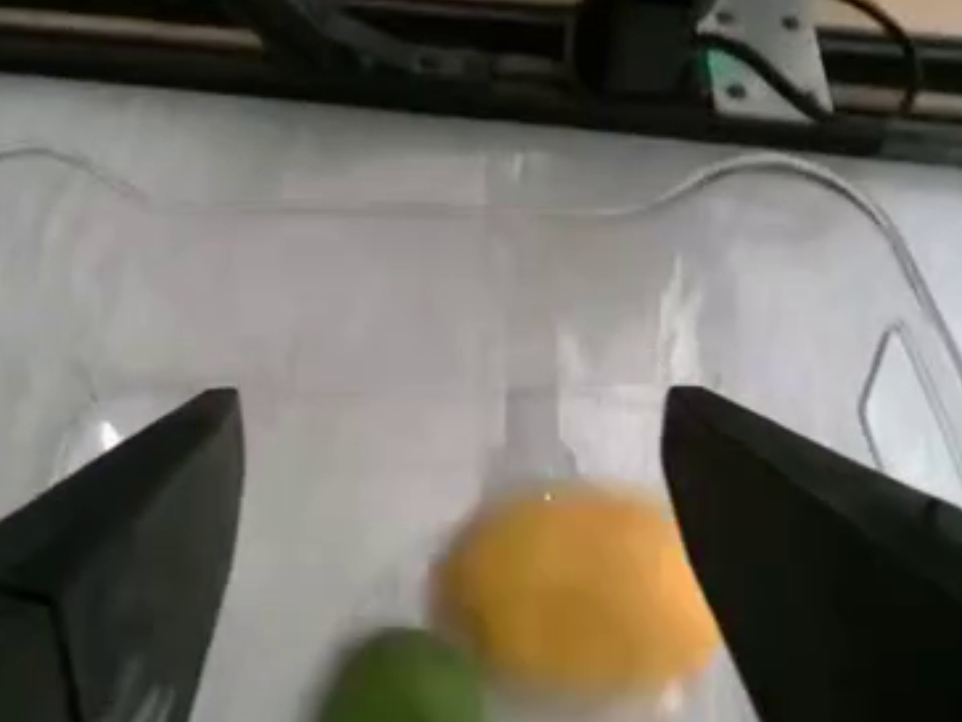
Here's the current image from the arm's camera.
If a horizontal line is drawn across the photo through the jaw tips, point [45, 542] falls below it.
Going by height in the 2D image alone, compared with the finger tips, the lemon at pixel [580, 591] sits lower.
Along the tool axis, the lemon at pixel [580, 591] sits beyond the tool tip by 7.1cm.
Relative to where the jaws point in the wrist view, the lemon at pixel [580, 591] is 8.4cm down.
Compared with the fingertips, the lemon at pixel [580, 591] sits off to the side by 3.9cm to the right.
